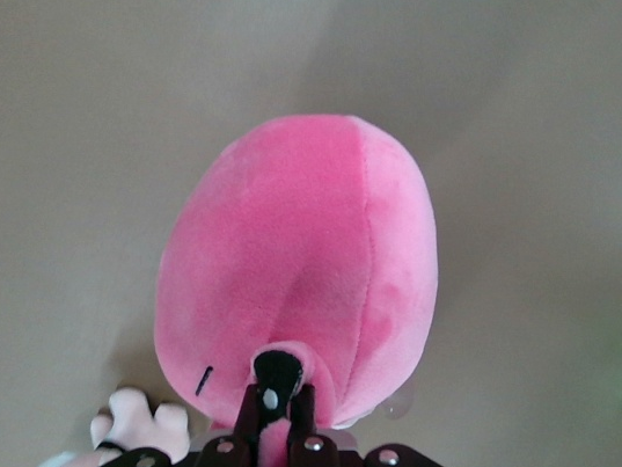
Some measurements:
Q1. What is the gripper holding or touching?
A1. The gripper's black jaws seem to be pinching part of a pink plush toy.

Q2. what is distance of the spot at pixel (17, 13) to the camera
Measure in inches.
A2. 14.7 inches

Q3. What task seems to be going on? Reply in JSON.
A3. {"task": "grasping a pink plush toy"}

Q4. depth from camera for the toy at (307, 267)
Measure in inches.
A4. 6.5 inches

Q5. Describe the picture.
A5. A rounded pink plush toy is at the black jaws of a gripper over a plain greyish surface, with a white, hand-shaped object at the lower left.

Q6. Tell me the distance between the camera and the spot at pixel (547, 264). Measure in inches.
A6. 19.1 inches

